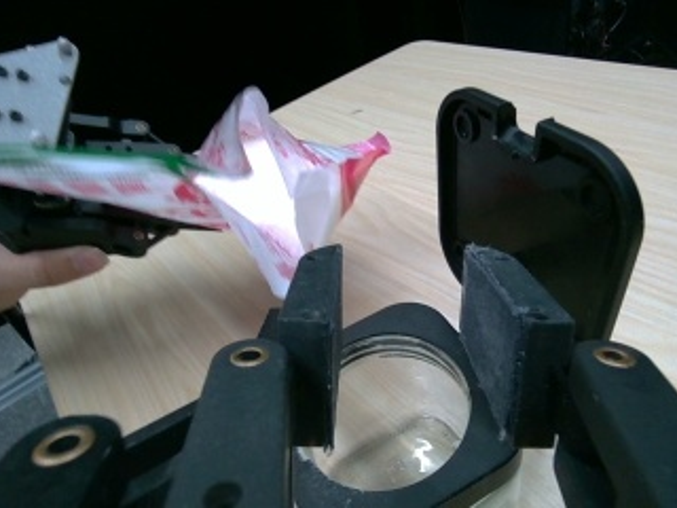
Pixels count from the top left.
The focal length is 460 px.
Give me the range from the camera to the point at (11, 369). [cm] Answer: 128.6 centimeters.
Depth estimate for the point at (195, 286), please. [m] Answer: 0.358 meters.
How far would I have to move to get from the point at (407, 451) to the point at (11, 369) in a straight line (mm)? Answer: 1423 millimeters.
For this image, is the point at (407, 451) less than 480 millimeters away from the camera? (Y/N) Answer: Y.
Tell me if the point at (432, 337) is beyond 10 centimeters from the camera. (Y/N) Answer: Y.
